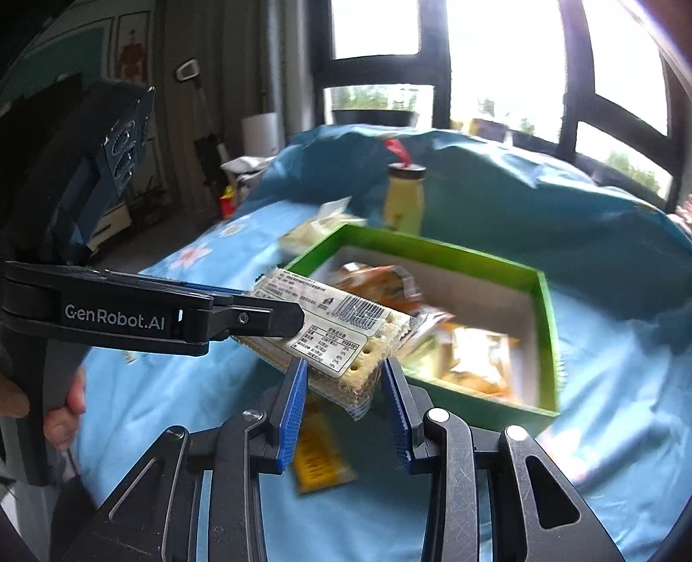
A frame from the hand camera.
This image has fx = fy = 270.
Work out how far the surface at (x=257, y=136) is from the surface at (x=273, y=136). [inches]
roughly 3.1 inches
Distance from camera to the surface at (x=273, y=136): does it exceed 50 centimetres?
Yes.
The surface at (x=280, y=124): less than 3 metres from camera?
Yes.
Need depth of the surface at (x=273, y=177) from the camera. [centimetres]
Roughly 68.1 centimetres from the viewpoint.
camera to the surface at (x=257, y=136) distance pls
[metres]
Somewhere near 1.000 metres.
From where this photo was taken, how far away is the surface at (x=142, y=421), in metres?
That's 0.186 metres.
